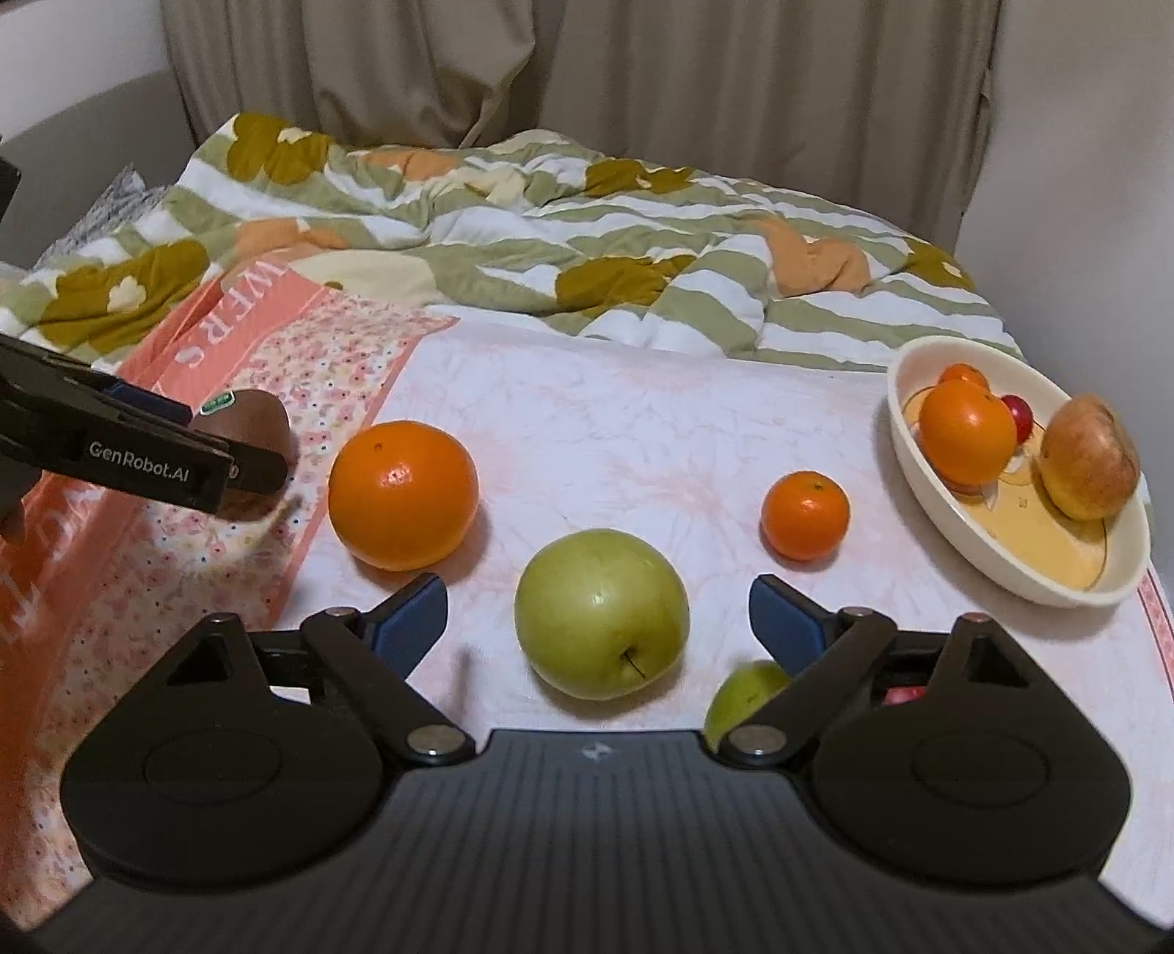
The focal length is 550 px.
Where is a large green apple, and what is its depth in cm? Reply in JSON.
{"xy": [599, 613], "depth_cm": 14.8}
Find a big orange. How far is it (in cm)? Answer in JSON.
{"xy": [401, 493], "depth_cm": 17.8}
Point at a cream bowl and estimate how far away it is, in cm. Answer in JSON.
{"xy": [1026, 578], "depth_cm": 17.4}
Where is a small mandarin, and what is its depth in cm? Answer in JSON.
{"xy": [806, 516], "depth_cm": 20.3}
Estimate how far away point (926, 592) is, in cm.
20.7
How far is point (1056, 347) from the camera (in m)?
0.757
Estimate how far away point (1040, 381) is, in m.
0.281
